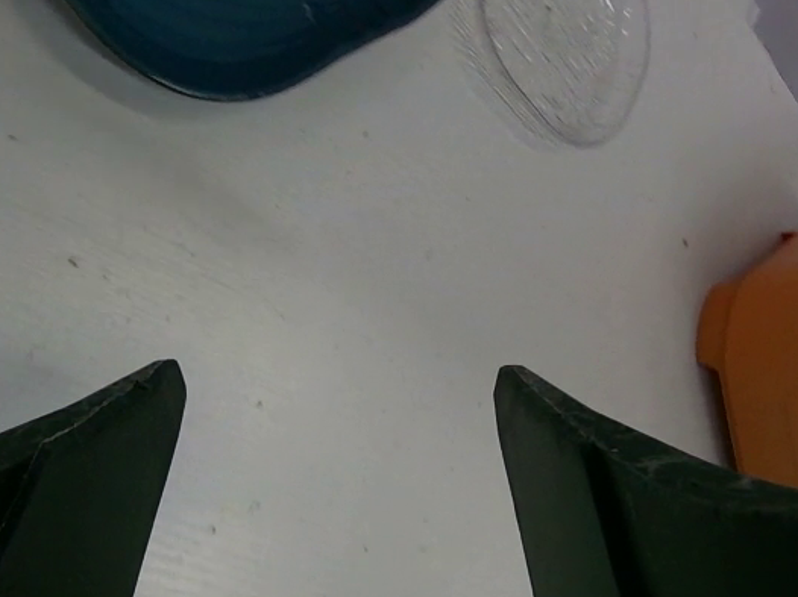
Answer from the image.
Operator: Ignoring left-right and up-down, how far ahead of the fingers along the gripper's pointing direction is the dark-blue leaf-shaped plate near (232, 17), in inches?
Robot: Looks like 6.0 in.
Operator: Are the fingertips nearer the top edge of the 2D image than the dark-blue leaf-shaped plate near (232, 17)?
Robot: No.
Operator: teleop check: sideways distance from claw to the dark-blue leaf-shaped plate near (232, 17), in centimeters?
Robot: 4.4 cm left, roughly.
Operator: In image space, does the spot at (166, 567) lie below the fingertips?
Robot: Yes.
